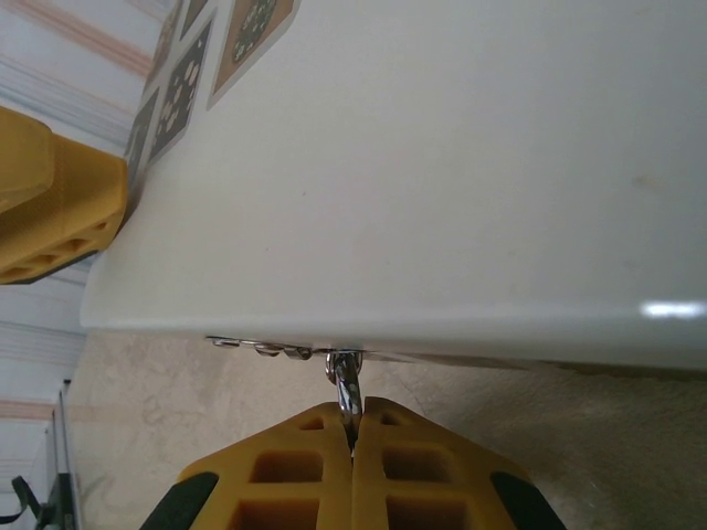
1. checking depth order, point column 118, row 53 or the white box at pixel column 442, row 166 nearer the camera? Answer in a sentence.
The white box at pixel column 442, row 166 sits closer.
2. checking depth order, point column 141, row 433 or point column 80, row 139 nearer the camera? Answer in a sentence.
Point column 141, row 433 sits closer.
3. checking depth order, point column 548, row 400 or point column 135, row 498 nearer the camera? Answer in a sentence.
Point column 548, row 400 sits closer.
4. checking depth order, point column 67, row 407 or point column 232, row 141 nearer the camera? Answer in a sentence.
Point column 232, row 141 sits closer.
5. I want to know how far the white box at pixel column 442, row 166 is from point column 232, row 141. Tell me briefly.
5.0 cm
